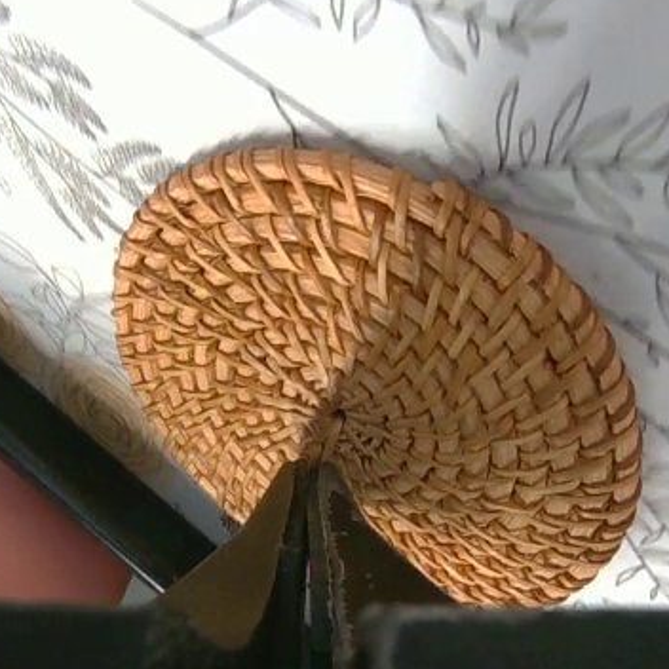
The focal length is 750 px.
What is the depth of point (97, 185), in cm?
14.1
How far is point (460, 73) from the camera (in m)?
0.096
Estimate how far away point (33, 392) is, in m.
0.199
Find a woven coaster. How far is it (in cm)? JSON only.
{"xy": [343, 310], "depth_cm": 12.4}
